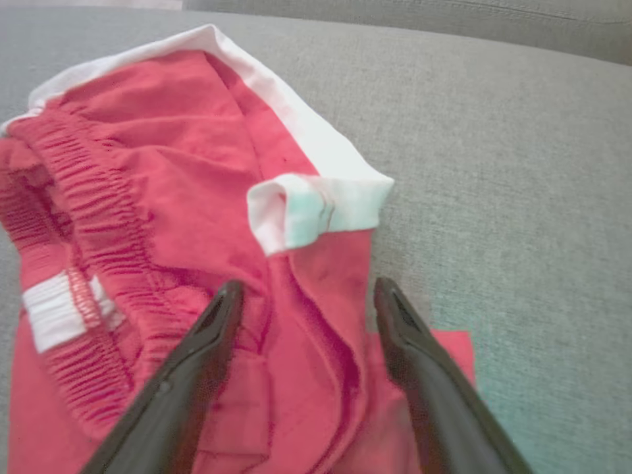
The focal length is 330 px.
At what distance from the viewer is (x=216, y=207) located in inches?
4.82

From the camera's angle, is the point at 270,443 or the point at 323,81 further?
the point at 323,81

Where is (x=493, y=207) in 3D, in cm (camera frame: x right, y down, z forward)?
(8.4, -1.4, 15.9)

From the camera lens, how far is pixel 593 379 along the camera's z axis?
121 millimetres

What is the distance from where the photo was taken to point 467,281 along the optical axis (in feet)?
0.457

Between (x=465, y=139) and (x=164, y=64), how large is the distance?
15.7cm

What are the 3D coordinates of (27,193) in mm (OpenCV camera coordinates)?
(-103, -16, 111)

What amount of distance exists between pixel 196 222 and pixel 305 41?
0.626 ft

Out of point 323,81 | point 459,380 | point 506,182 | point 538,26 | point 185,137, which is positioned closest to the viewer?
point 459,380

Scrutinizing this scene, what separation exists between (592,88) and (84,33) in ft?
1.210

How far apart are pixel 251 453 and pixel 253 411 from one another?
0.012 meters

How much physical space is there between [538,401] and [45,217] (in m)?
0.193

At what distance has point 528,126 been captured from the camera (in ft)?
0.628

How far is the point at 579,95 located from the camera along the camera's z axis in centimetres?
21.3

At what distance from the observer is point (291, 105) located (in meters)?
0.163

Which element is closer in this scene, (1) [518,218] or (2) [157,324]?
(2) [157,324]

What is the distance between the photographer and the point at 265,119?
0.164 m

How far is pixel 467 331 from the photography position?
5.06 inches

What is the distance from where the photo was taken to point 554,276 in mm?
142

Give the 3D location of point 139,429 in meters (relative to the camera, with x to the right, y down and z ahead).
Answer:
(-0.034, 0.037, 0.057)

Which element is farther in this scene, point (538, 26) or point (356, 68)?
point (538, 26)

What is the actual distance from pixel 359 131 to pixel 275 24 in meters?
0.143

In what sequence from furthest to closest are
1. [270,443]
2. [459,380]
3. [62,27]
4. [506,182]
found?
[62,27] → [506,182] → [270,443] → [459,380]
